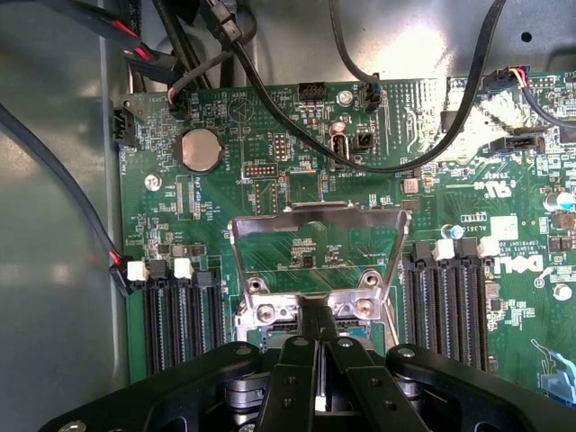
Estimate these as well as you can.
Depth ordering question: point 64,374 in front of point 482,358 relative to the camera?
yes
Depth check: which is nearer the camera, point 168,261 or point 376,369?
point 376,369
How far does the camera sit from point 329,138?
roughly 0.171 m
Give the depth of point 309,389 relative to the camera.
roughly 0.082 m
